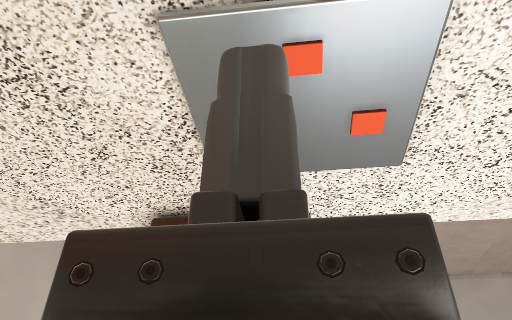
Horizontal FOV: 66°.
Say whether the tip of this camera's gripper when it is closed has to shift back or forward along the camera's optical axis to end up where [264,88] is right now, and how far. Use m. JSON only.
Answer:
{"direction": "back", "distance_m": 0.020}

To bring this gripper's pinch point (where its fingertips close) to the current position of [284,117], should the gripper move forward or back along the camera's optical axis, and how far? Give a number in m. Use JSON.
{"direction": "back", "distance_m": 0.027}

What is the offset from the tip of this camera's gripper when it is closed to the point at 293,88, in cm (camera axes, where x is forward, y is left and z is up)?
(15.9, -2.8, 2.2)

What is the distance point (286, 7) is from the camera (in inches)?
9.19

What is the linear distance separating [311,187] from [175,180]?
14.2 cm

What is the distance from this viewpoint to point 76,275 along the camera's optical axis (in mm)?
70

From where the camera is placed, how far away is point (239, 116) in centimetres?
10.3

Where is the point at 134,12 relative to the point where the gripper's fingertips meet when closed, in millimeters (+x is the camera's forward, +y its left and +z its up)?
(119, 76, 62)

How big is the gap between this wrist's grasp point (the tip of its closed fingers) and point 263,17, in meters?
0.125

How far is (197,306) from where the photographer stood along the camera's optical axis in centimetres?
6.5

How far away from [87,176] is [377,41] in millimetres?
303

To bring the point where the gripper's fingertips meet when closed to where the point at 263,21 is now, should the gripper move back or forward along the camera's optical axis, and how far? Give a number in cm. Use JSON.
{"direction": "forward", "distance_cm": 11.4}

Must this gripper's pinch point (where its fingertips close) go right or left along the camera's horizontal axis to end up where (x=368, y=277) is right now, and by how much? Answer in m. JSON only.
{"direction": "right", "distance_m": 0.019}

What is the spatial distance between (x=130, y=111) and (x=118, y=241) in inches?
10.34

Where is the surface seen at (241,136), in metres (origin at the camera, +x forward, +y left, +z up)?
(0.099, 0.004, 0.006)

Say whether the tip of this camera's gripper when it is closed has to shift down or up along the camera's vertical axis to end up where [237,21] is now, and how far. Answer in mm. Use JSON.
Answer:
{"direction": "up", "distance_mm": 55}

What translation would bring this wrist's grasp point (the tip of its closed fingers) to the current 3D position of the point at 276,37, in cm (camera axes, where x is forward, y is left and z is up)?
(12.4, -1.3, 4.8)

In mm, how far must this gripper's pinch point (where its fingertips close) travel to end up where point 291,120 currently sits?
35

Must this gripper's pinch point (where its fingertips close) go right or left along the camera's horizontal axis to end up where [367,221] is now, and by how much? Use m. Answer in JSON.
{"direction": "right", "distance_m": 0.020}

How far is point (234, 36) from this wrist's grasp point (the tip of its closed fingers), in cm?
13.3
